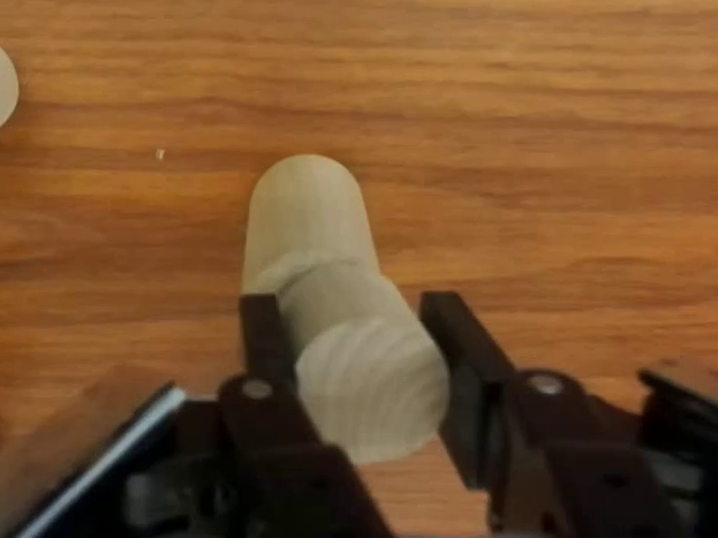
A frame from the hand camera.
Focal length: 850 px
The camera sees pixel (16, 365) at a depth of 9.5in.
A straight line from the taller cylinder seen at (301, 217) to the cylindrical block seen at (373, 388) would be 2.2in long.
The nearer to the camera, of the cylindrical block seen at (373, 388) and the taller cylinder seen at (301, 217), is the cylindrical block.
